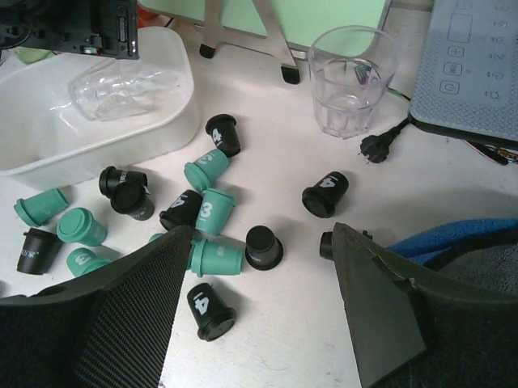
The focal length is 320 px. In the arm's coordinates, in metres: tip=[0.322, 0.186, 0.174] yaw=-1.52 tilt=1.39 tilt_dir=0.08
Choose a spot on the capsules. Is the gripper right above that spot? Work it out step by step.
Capsules: at (212, 212)
Where the gripper would land: (280, 302)
Error right in the image ≈ -0.062 m
Error up in the image ≈ 0.080 m
Image right, in the arm's axes = (cos(yaw), sin(yaw)) = (cos(-1.52), sin(-1.52)) = (0.051, -0.999)
Image up, in the arm's axes = (-sin(yaw), cos(yaw)) = (0.999, 0.051)
Move = error right × image right + error up × image up = -0.062 × (0.051, -0.999) + 0.080 × (0.999, 0.051) = (0.077, 0.066) m
Target = tip + move = (0.322, 0.186) + (0.077, 0.066) = (0.399, 0.252) m
Distance to move = √(0.077² + 0.066²) = 0.101 m
Lined up (within 0.02 m)? 0.101 ≥ 0.02, so no
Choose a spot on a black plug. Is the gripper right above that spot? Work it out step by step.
Black plug: at (376, 145)
Where the gripper would land: (280, 302)
Error right in the image ≈ 0.104 m
Error up in the image ≈ 0.146 m
Image right, in the arm's axes = (cos(yaw), sin(yaw)) = (cos(-1.52), sin(-1.52)) = (0.051, -0.999)
Image up, in the arm's axes = (-sin(yaw), cos(yaw)) = (0.999, 0.051)
Move = error right × image right + error up × image up = 0.104 × (0.051, -0.999) + 0.146 × (0.999, 0.051) = (0.151, -0.096) m
Target = tip + move = (0.322, 0.186) + (0.151, -0.096) = (0.473, 0.090) m
Distance to move = √(0.151² + (-0.096)²) = 0.179 m
Lined up (within 0.02 m)? 0.179 ≥ 0.02, so no
